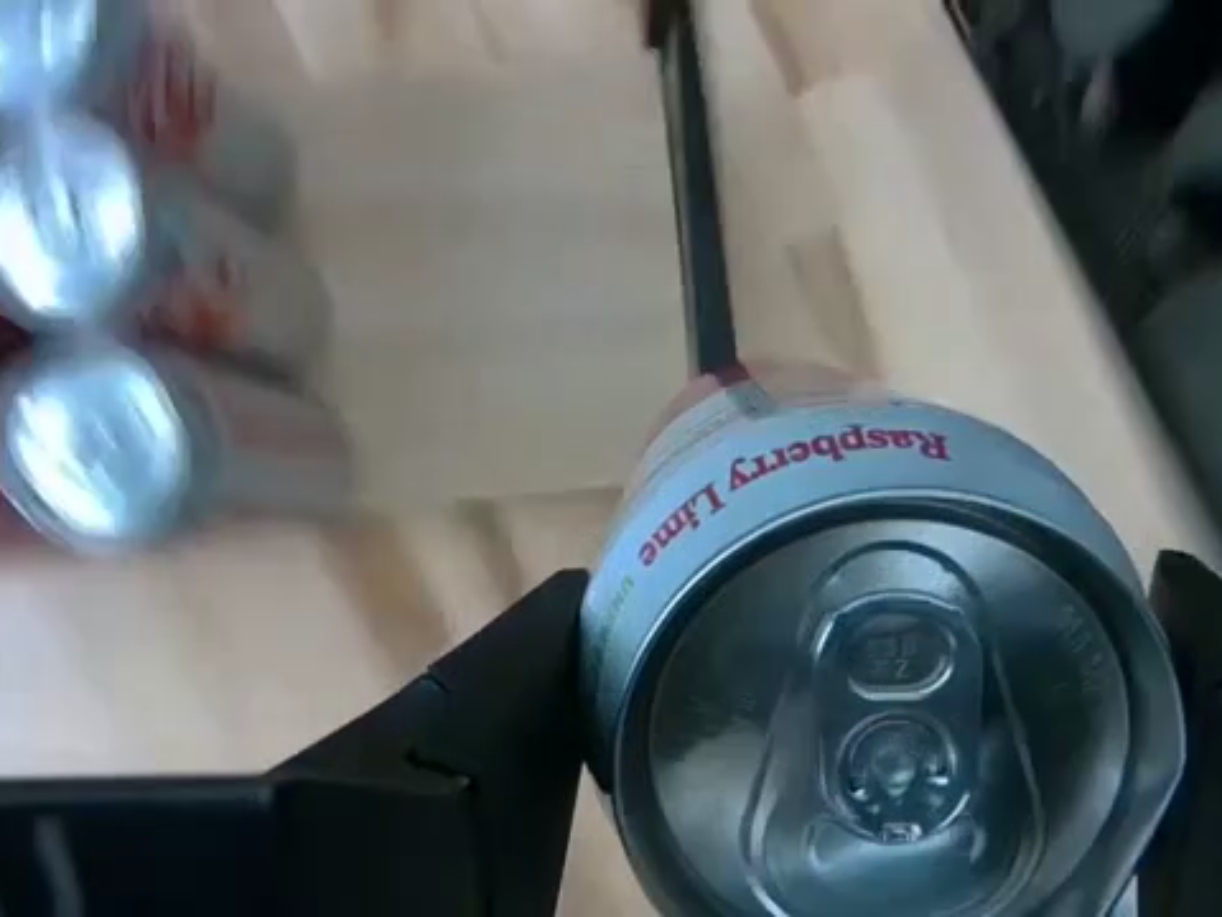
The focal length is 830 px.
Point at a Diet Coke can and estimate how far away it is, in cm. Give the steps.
Location: (100, 245)
Edges: (91, 327), (189, 181)
Apparent size = √((189 − 91)² + (327 − 181)²) = 176 px
Real size ≈ 5.2 cm
Distance from the camera = focal length × real size ÷ apparent size = 830 × 5.2 ÷ 176 = 24.5 cm
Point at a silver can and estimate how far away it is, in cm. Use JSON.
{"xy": [19, 54], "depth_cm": 24.4}
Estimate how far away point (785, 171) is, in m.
0.427
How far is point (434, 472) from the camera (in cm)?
36.5
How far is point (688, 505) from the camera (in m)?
0.088
